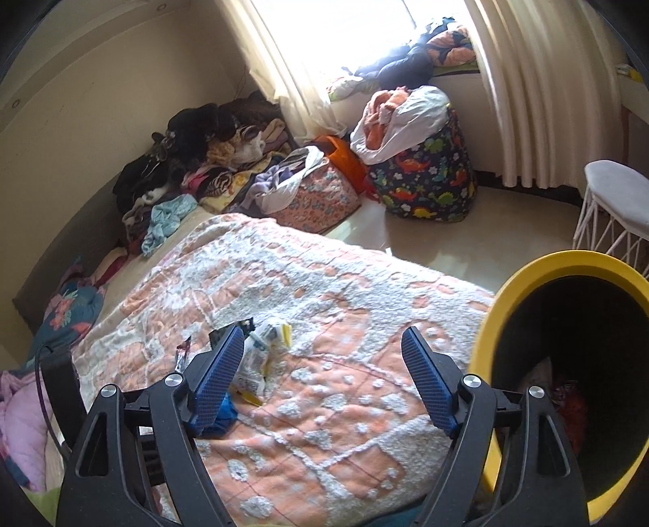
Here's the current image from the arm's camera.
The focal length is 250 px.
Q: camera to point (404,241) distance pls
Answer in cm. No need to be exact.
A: 111 centimetres
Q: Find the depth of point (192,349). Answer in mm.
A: 323 millimetres
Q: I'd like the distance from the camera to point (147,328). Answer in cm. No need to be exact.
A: 45 centimetres
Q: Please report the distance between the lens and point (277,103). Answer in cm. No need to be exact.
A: 158 centimetres
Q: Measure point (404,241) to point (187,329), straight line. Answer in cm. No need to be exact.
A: 98 centimetres
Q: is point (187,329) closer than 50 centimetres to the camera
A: Yes
